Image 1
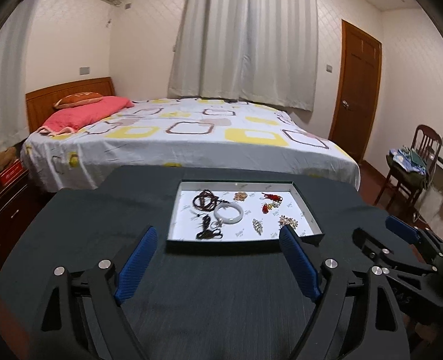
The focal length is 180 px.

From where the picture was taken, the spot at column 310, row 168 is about 65.0 cm away.
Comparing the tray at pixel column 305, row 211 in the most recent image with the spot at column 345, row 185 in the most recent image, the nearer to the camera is the tray at pixel column 305, row 211 in the most recent image.
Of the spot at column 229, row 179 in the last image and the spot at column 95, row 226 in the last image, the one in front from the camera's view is the spot at column 95, row 226 in the last image.
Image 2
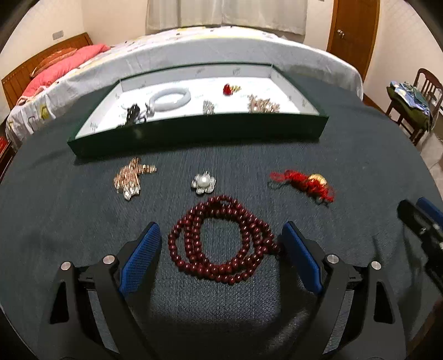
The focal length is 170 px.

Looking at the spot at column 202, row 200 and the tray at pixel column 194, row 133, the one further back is the tray at pixel column 194, row 133.
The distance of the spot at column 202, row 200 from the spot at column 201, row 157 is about 4.9 cm.
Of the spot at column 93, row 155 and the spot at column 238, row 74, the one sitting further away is the spot at column 238, row 74.
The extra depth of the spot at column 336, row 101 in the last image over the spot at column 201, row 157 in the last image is 11.3 cm.
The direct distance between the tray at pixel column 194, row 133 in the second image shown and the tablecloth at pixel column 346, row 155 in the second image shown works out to 18.9 cm.
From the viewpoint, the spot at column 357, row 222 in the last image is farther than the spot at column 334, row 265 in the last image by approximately 6.0 cm.
